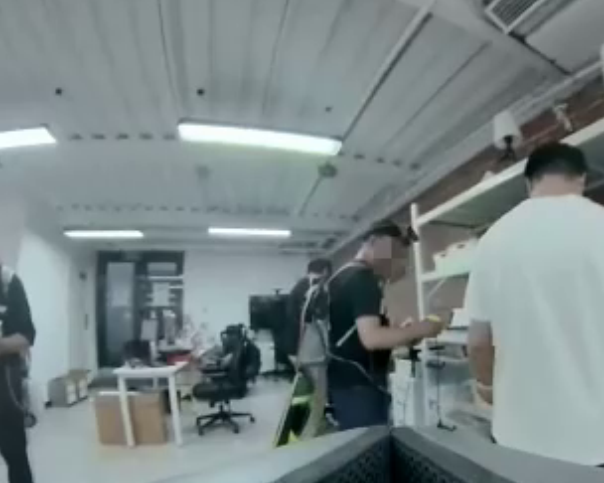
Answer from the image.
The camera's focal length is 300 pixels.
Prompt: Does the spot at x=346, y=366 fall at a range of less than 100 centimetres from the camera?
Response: No.

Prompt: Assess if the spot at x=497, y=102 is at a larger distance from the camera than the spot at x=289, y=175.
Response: No.

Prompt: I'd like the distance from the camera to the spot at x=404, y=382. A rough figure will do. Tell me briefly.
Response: Relative to the camera, the spot at x=404, y=382 sits at a depth of 243 centimetres.

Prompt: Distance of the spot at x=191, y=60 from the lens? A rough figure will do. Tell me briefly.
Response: Measured from the camera, the spot at x=191, y=60 is 205 centimetres away.

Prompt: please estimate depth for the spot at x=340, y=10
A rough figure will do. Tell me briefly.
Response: The spot at x=340, y=10 is at a depth of 162 centimetres.

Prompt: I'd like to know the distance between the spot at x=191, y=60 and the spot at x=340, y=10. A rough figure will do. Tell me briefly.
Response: The real-world distance between the spot at x=191, y=60 and the spot at x=340, y=10 is approximately 108 centimetres.

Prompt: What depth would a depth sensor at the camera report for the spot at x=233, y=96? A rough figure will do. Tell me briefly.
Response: In camera coordinates, the spot at x=233, y=96 has a depth of 242 centimetres.

